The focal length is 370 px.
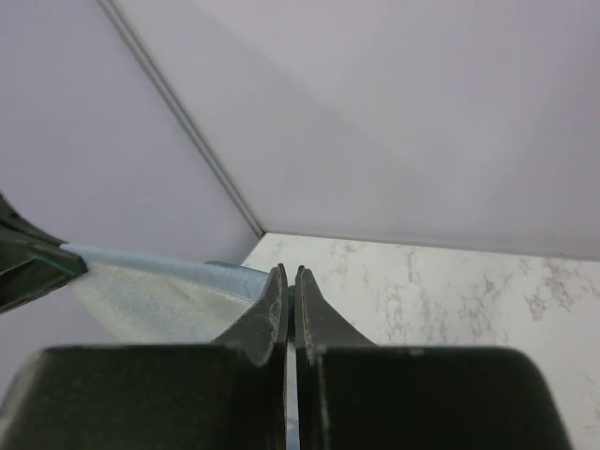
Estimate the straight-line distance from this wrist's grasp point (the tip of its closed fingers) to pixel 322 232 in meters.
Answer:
0.857

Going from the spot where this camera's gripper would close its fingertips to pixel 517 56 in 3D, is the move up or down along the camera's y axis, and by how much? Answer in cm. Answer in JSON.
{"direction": "up", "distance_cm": 24.3}

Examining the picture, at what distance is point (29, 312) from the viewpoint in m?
0.739

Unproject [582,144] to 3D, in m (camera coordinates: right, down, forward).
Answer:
(0.400, -0.114, 0.510)

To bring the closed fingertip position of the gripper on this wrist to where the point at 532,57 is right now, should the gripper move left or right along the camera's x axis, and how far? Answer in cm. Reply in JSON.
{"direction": "right", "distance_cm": 30.4}

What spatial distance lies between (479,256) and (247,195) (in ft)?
2.117

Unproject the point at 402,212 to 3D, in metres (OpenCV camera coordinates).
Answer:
(0.225, -0.029, 0.790)

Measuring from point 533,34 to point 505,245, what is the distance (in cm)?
38.8

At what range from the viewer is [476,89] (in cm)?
53.1

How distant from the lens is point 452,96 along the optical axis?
1.825 ft

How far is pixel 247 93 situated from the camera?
784 millimetres

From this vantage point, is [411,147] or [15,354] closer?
[411,147]

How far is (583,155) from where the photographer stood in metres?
0.519

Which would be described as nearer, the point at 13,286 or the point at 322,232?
the point at 13,286

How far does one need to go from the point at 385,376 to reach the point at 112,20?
3.296ft

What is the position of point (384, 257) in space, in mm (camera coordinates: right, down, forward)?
(196, 71, 833)

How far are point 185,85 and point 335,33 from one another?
0.443 m

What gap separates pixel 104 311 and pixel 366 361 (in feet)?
0.859

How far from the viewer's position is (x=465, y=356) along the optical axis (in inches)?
1.31

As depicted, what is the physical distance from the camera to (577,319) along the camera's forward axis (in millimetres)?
553

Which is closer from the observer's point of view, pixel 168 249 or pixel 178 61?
pixel 178 61

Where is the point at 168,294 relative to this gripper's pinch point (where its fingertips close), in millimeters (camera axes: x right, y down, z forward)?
(-76, 21, 70)

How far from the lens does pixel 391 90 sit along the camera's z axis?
1.978 feet

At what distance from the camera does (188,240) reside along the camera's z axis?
1006mm

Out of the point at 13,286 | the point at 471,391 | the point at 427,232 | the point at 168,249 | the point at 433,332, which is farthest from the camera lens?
the point at 168,249

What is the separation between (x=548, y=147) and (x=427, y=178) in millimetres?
201

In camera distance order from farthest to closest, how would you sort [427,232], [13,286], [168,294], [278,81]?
[427,232] > [278,81] > [13,286] > [168,294]
